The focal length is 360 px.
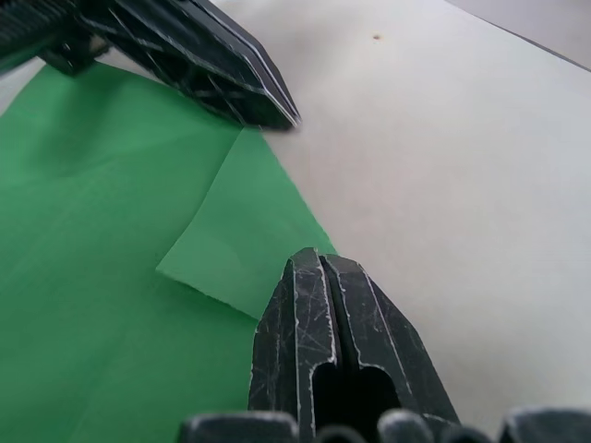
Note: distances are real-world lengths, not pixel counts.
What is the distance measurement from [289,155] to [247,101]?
0.076ft

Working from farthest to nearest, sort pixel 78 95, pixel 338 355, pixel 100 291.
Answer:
1. pixel 78 95
2. pixel 100 291
3. pixel 338 355

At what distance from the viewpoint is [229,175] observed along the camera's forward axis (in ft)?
0.393

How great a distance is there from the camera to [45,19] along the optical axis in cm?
10.9

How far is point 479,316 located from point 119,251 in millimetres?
103

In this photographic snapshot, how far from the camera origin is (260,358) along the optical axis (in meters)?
0.062

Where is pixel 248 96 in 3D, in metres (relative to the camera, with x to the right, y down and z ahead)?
(-0.016, -0.041, 0.120)

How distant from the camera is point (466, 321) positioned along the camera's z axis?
0.310 ft

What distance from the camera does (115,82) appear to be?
0.468 ft

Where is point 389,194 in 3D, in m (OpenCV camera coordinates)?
(0.030, -0.008, 0.117)

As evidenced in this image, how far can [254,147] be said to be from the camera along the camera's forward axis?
0.422 ft

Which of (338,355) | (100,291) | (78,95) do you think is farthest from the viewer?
(78,95)

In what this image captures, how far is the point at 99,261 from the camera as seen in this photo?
0.105 metres

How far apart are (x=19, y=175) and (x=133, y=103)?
0.047 meters

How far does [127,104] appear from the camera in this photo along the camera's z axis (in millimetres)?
139

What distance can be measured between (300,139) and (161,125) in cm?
5.3

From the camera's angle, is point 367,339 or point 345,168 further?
point 345,168

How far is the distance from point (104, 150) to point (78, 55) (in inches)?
1.53

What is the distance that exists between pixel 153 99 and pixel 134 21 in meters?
0.032

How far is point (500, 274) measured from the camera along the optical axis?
100 millimetres

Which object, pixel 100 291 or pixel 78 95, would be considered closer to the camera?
pixel 100 291

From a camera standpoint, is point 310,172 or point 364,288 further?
point 310,172

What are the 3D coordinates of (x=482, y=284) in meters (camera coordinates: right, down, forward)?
(0.051, 0.018, 0.099)
